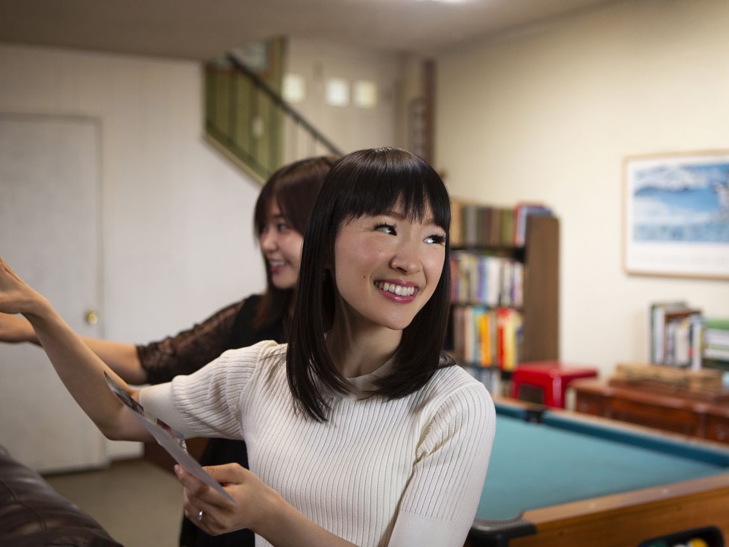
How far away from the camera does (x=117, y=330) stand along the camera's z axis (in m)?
5.25

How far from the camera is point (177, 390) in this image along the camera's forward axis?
4.52ft

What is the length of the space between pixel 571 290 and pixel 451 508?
4.06 metres

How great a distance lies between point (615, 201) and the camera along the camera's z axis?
184 inches

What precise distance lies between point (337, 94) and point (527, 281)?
2.65m

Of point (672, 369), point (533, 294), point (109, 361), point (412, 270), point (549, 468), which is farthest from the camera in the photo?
point (533, 294)

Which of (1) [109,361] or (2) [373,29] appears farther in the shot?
(2) [373,29]

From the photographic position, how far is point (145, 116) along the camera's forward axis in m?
5.28

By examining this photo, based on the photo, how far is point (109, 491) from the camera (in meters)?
4.79

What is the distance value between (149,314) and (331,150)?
174cm

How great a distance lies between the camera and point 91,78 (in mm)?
5110

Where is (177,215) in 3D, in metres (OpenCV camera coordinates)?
(-1.27, -0.40, 5.40)

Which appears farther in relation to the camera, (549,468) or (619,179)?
(619,179)

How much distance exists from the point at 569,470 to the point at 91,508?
3.03 metres

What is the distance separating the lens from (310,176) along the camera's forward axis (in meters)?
1.71

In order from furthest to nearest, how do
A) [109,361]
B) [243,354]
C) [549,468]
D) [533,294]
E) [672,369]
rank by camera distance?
[533,294]
[672,369]
[549,468]
[109,361]
[243,354]

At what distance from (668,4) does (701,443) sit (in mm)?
2396

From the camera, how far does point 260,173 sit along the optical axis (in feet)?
18.4

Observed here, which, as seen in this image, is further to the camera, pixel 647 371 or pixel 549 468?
pixel 647 371

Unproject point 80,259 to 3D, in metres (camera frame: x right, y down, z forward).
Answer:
(-1.83, -0.09, 5.12)

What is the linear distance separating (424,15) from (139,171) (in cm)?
211

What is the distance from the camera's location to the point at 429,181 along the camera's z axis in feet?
3.83

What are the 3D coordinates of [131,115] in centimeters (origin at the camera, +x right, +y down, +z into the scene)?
(-154, -104, 524)
